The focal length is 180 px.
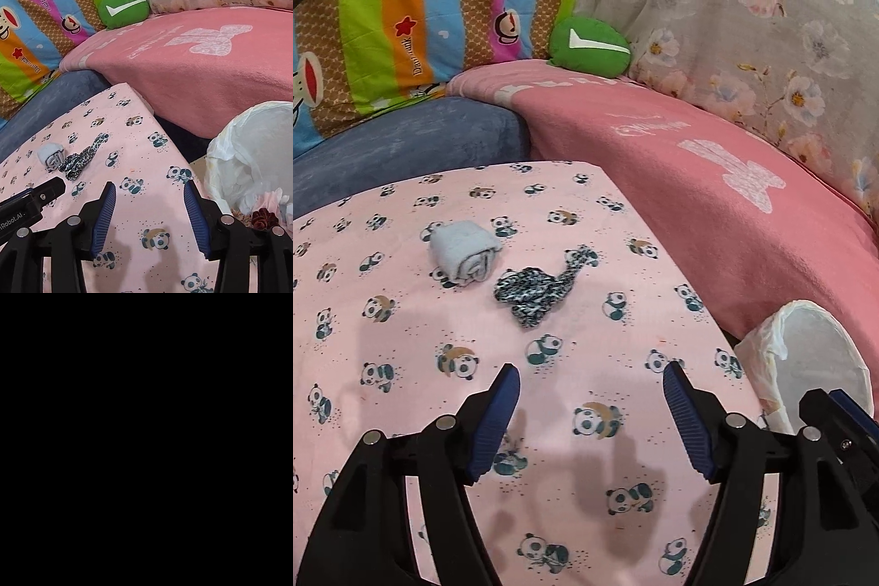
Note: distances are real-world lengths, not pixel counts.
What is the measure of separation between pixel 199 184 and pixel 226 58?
0.902 ft

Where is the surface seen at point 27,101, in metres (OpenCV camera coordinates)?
(-0.713, -0.263, 0.875)

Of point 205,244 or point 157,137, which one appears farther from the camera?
point 157,137

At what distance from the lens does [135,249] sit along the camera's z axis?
7.52 inches

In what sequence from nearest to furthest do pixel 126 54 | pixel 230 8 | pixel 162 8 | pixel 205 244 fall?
pixel 205 244, pixel 126 54, pixel 230 8, pixel 162 8

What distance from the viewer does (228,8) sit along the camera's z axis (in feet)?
2.06

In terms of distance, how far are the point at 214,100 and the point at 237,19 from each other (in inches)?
16.55

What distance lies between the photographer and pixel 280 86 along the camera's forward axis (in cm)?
24.6

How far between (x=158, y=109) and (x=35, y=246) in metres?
0.56

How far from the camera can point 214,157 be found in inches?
8.46

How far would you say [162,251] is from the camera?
0.18m

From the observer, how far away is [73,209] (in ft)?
0.86

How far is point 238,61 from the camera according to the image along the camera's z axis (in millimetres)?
301

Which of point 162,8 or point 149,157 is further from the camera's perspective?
point 162,8

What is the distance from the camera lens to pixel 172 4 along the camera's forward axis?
85.3 centimetres

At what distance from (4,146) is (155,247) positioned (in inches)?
29.11

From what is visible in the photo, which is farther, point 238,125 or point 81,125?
point 81,125

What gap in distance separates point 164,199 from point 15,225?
0.17 m

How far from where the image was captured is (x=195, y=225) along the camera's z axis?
0.298 feet

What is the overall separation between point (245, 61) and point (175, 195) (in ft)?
0.96

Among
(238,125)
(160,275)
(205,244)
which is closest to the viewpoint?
(205,244)

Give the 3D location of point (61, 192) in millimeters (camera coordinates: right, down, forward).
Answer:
(-86, 46, 162)

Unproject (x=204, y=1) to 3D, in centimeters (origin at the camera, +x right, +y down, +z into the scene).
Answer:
(31.8, -81.1, 71.5)
